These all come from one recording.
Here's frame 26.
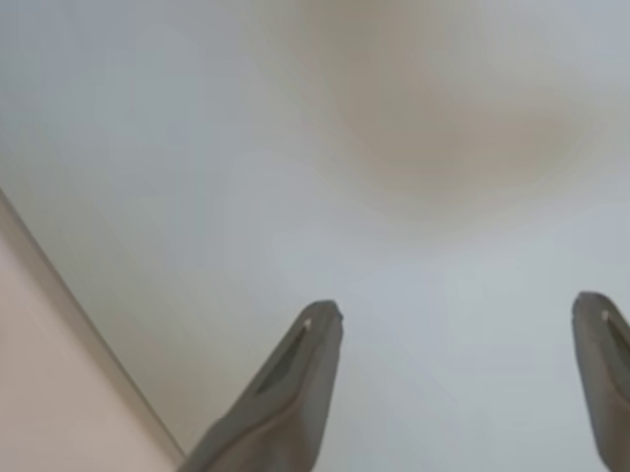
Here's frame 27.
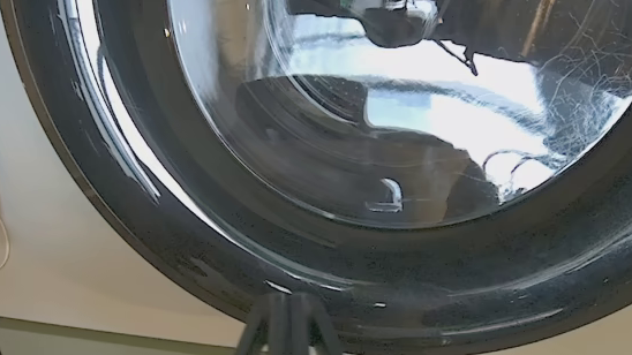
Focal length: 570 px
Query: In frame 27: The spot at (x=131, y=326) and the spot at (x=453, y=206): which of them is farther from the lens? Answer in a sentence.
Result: Between the spot at (x=131, y=326) and the spot at (x=453, y=206), the one lying at greater depth is the spot at (x=131, y=326).
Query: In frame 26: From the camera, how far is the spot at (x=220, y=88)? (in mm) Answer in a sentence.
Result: Relative to the camera, the spot at (x=220, y=88) sits at a depth of 230mm.
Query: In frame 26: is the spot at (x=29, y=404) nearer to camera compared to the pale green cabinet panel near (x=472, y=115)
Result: no
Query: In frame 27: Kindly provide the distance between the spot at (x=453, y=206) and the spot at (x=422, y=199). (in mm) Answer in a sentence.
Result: A string stretched from the spot at (x=453, y=206) to the spot at (x=422, y=199) would measure 22mm.
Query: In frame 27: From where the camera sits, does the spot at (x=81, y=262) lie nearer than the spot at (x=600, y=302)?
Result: no
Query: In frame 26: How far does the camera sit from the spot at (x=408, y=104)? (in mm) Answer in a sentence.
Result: Seen from the camera, the spot at (x=408, y=104) lies at a depth of 227mm.
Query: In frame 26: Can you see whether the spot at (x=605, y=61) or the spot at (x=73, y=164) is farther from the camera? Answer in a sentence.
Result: Comparing the spot at (x=73, y=164) and the spot at (x=605, y=61), the more distant object is the spot at (x=73, y=164).
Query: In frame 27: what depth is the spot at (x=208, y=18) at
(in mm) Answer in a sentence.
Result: The camera depth at the spot at (x=208, y=18) is 394mm.
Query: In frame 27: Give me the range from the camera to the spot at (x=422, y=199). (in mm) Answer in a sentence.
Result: The camera depth at the spot at (x=422, y=199) is 418mm.
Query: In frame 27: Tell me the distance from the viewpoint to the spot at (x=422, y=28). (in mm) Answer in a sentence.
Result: Seen from the camera, the spot at (x=422, y=28) lies at a depth of 381mm.
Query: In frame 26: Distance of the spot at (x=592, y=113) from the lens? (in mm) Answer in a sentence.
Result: The range from the camera to the spot at (x=592, y=113) is 222mm.
